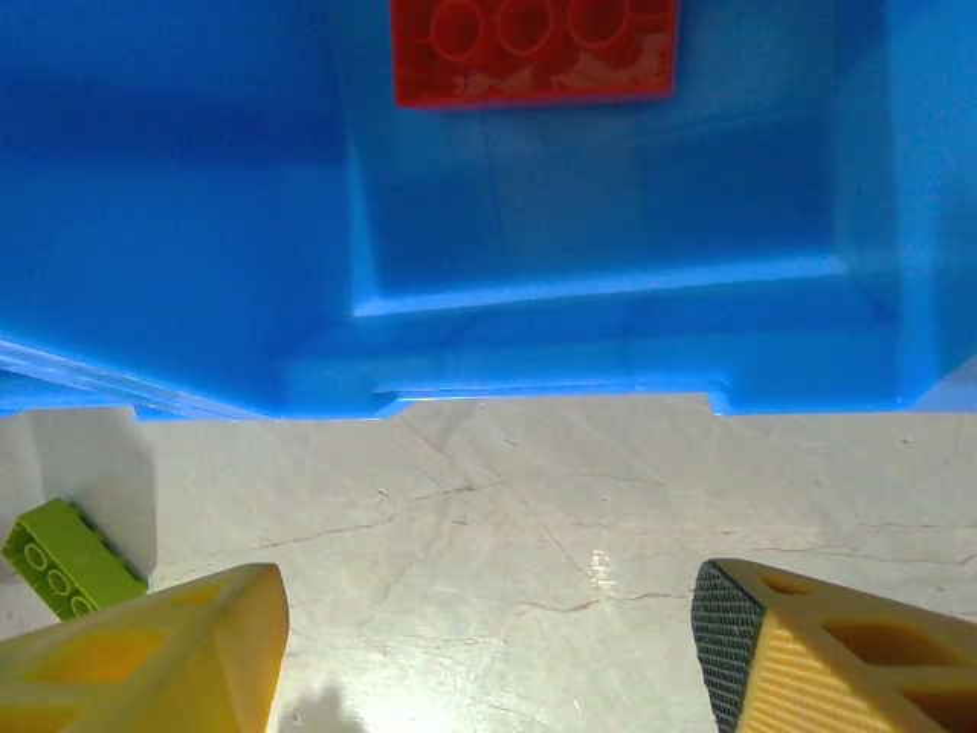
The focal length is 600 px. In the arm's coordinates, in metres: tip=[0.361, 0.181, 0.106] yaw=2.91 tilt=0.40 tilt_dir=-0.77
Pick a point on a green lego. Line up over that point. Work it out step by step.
Green lego: at (67, 558)
Where the gripper would land: (597, 411)
Offset right in the image ≈ -0.229 m
Offset up in the image ≈ -0.089 m
Image right, in the arm's axes = (cos(yaw), sin(yaw)) = (cos(2.91), sin(2.91)) = (-0.973, 0.230)
Image up, in the arm's axes = (-sin(yaw), cos(yaw)) = (-0.230, -0.973)
Move = offset right × image right + offset up × image up = -0.229 × (-0.973, 0.230) + (-0.089) × (-0.230, -0.973) = (0.243, 0.034) m
New position = tip + move = (0.361, 0.181) + (0.243, 0.034) = (0.604, 0.215) m
Length of the move = √(0.243² + 0.034²) = 0.245 m
Lined up already (within 0.02 m)? 0.245 ≥ 0.02, so no
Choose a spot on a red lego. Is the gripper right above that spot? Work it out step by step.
Red lego: at (532, 46)
Where the gripper would land: (597, 411)
Offset right in the image ≈ -0.015 m
Offset up in the image ≈ 0.095 m
Image right, in the arm's axes = (cos(yaw), sin(yaw)) = (cos(2.91), sin(2.91)) = (-0.973, 0.230)
Image up, in the arm's axes = (-sin(yaw), cos(yaw)) = (-0.230, -0.973)
Move = offset right × image right + offset up × image up = -0.015 × (-0.973, 0.230) + 0.095 × (-0.230, -0.973) = (-0.007, -0.096) m
New position = tip + move = (0.361, 0.181) + (-0.007, -0.096) = (0.354, 0.085) m
Length of the move = √((-0.007)² + (-0.096)²) = 0.096 m
Lined up (within 0.02 m)? 0.096 ≥ 0.02, so no
